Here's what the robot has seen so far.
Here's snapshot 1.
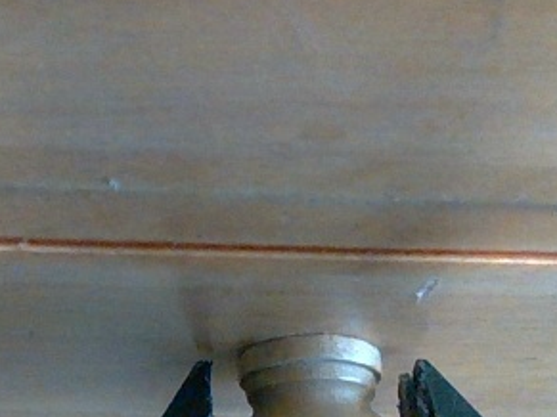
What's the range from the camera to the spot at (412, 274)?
7.4 cm
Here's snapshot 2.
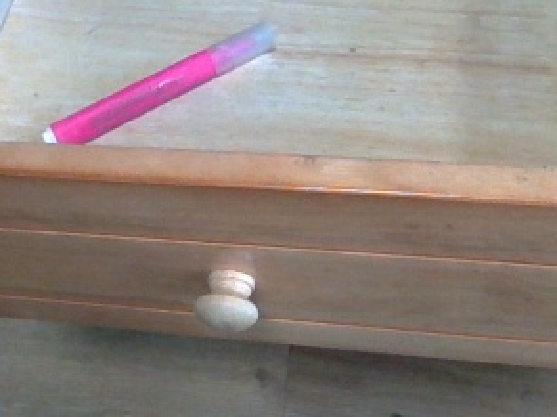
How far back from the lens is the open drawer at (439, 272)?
27.2 cm
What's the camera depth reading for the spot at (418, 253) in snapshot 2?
26.1 cm
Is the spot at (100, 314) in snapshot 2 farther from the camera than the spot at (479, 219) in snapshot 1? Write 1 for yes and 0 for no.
1
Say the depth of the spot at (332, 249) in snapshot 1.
6.8 cm
